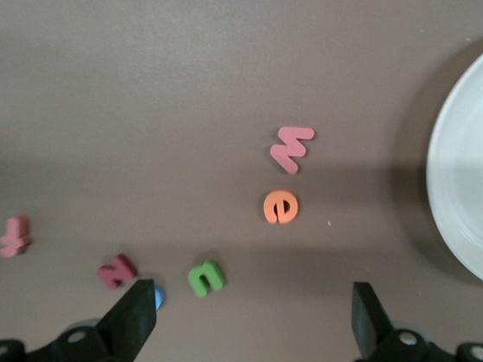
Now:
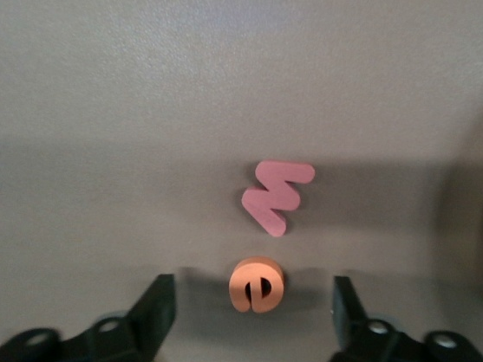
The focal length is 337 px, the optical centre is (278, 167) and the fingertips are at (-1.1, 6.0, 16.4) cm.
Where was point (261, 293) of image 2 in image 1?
[284, 210]
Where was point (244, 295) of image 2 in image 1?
[273, 212]
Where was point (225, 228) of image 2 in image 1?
[260, 171]
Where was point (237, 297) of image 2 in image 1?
[268, 213]
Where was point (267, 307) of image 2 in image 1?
[288, 219]
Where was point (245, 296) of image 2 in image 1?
[274, 212]
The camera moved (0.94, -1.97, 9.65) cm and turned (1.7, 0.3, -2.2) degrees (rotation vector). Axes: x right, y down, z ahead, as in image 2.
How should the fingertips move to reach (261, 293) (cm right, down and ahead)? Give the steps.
Same point in image 1: (284, 210)
Lens distortion: small
With the camera's turn undone = (284, 210) rotated by (-1.7, -0.3, 2.2) degrees = (280, 220)
Parallax in y = 220 - 293 = -73 px
Pixels from centre = 220 - 167 = 53 px
Depth = (focal length * move down - pixels from centre * move ahead) / parallax = (337 * (-1.97) - 53 * 9.65) / (-73) = (-663.89 - 511.45) / (-73) = -1175.34 / (-73) = 16.1 cm
Right of the camera = (x - centre x) * depth / focal length = (261 - 278) * 16.1 / 337 = -0.8 cm
Down from the camera = (y - centre y) * depth / focal length = (293 - 167) * 16.1 / 337 = 6.0 cm
Offset = (right, down, depth) - fingertips = (-0.8, 6.0, 16.1) - (-1.1, 6.0, 16.4) = (0.3, 0.0, -0.3) cm
Between the fingers? yes
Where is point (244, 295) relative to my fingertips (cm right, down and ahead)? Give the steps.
Same point in image 1: (273, 212)
Lens distortion: small
With the camera's turn undone = (273, 212) rotated by (-1.7, -0.3, 2.2) degrees = (269, 222)
Parallax in y = 222 - 295 = -73 px
Pixels from centre = 222 - 167 = 55 px
Depth = (focal length * move down - pixels from centre * move ahead) / parallax = (337 * (-1.97) - 55 * 9.65) / (-73) = (-663.89 - 530.75) / (-73) = -1194.64 / (-73) = 16.4 cm
Right of the camera = (x - centre x) * depth / focal length = (244 - 278) * 16.4 / 337 = -1.7 cm
Down from the camera = (y - centre y) * depth / focal length = (295 - 167) * 16.4 / 337 = 6.2 cm
Offset = (right, down, depth) - fingertips = (-1.7, 6.2, 16.4) - (-1.1, 6.0, 16.4) = (-0.6, 0.2, 0.0) cm
Between the fingers? yes
